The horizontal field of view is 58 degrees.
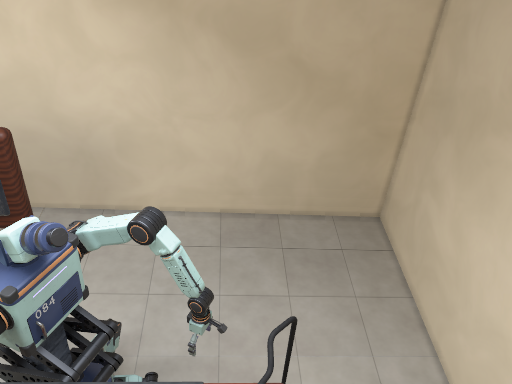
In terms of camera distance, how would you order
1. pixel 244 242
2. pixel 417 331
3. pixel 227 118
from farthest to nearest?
pixel 244 242 > pixel 227 118 > pixel 417 331

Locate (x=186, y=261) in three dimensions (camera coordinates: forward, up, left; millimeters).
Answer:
(1480, -223, 223)

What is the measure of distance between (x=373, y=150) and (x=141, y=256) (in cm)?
162.3

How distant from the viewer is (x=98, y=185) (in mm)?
3054

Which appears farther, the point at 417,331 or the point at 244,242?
the point at 244,242

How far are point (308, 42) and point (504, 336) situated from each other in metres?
1.730

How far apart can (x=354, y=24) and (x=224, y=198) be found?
4.546ft

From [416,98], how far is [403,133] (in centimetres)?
24.5

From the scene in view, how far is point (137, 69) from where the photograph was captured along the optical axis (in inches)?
102.32

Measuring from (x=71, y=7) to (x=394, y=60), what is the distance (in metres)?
1.779

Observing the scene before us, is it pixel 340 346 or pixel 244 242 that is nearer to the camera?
pixel 340 346

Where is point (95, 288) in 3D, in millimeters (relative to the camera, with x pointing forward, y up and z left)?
(2609, -546, 908)

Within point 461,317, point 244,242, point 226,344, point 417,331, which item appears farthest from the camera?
point 244,242

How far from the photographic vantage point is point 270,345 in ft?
4.883

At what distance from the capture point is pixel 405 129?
292.1 cm

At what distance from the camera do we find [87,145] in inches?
113.04

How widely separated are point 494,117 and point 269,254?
152.0cm

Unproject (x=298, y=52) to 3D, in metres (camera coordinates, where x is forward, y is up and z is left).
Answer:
(2.589, 0.783, -0.239)

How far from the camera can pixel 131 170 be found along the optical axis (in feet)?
9.835

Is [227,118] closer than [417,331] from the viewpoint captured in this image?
No

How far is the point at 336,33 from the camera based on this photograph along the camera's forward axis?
2.536 meters

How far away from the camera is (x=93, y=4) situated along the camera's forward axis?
93.78 inches

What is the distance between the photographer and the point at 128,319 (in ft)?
8.064
